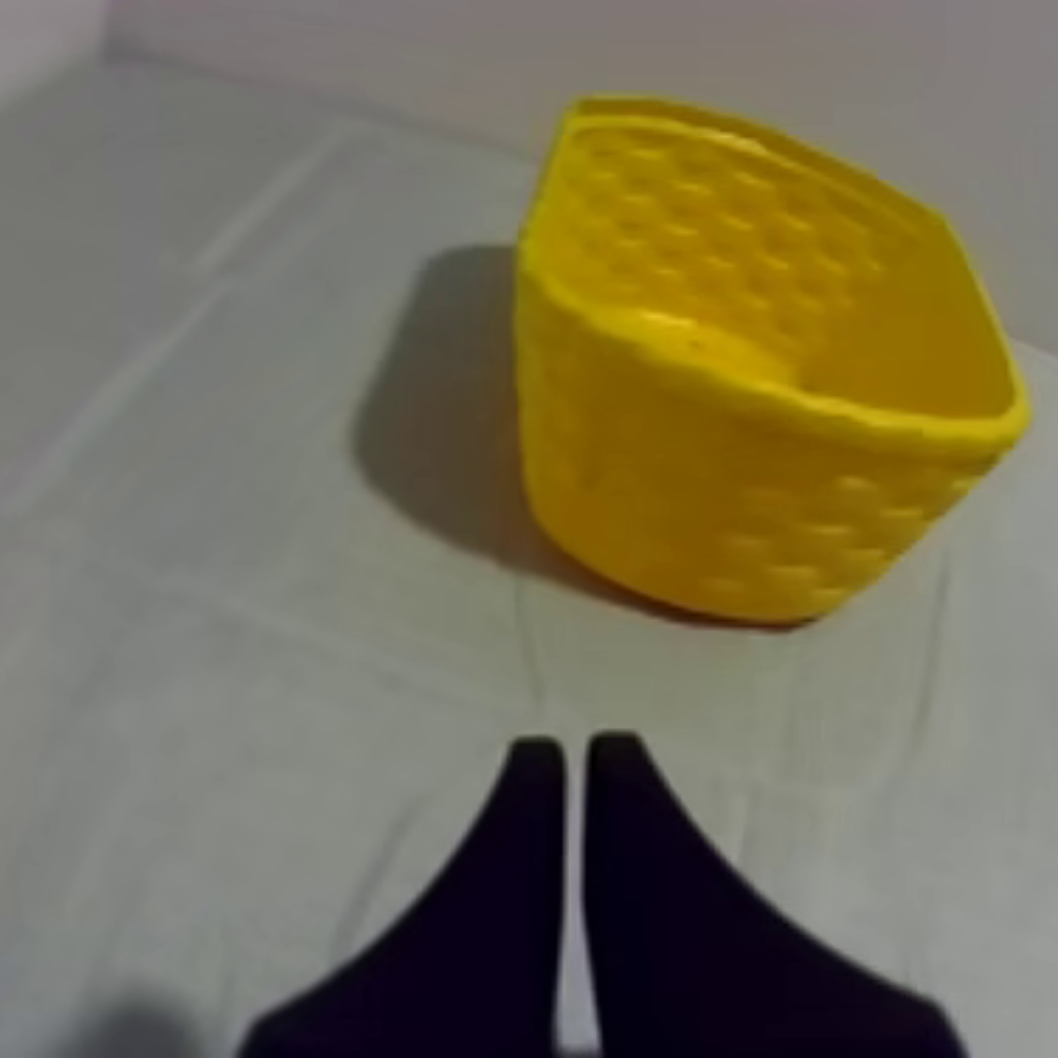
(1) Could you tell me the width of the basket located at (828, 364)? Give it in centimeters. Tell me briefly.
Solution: Maybe 17 centimetres.
